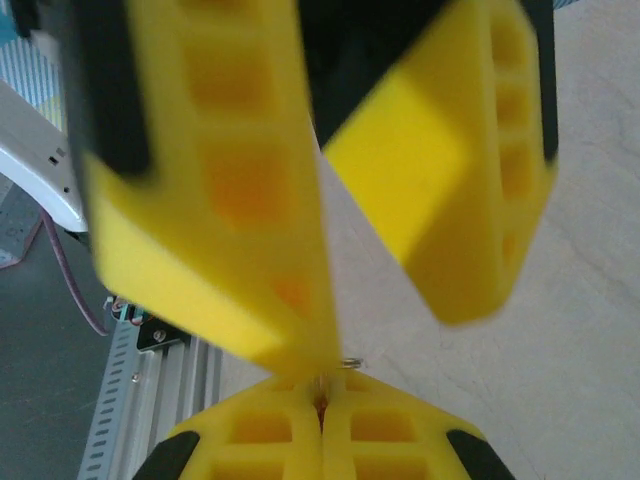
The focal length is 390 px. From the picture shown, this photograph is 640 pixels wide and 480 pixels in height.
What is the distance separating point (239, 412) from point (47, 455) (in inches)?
19.56

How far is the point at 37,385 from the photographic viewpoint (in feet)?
1.631

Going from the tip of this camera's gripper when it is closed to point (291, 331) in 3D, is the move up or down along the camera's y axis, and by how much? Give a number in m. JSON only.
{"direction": "up", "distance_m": 0.023}

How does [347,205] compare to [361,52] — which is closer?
[361,52]

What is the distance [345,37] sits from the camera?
101 mm

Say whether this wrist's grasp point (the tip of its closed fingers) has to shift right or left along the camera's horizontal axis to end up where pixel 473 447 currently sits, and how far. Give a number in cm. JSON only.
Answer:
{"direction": "right", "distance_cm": 2.2}

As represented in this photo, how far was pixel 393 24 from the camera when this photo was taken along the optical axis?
8.6 cm

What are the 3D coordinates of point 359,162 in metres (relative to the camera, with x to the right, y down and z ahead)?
(0.012, -0.021, 0.103)

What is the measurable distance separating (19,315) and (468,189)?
0.729 m

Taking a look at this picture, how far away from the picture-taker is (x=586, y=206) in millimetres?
357

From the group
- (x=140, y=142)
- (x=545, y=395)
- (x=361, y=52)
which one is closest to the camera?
(x=140, y=142)

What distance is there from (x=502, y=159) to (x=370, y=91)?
0.116 feet

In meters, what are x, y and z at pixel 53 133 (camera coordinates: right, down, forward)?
(-0.230, -0.095, 0.342)

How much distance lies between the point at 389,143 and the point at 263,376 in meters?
0.333

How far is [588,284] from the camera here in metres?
0.318

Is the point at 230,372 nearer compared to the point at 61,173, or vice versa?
the point at 61,173

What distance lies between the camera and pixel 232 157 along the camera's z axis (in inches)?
1.95

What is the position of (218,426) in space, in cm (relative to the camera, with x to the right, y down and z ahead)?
(-1.6, 3.1, 6.6)

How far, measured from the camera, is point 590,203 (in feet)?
1.171

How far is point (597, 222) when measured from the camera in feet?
1.131

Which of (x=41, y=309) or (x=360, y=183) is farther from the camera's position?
(x=41, y=309)

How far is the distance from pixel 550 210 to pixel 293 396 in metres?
0.374

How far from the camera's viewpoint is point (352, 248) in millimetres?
432

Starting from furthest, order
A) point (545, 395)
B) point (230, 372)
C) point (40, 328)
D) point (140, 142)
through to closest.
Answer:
1. point (40, 328)
2. point (230, 372)
3. point (545, 395)
4. point (140, 142)

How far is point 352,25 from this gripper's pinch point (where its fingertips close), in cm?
9.0

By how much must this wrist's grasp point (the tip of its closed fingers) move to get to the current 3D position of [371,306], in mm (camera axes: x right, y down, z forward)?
(53, 28, 289)

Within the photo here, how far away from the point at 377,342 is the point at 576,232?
0.664 feet
